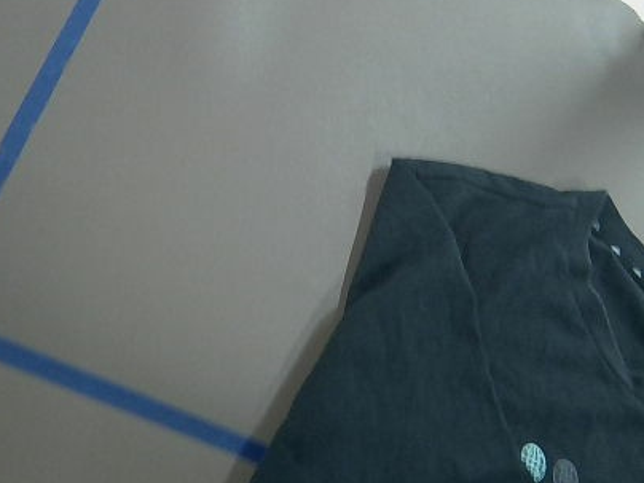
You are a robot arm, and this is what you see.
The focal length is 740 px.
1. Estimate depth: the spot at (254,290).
14.7 in
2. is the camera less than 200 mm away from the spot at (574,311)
nope
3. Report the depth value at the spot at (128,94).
14.7 in
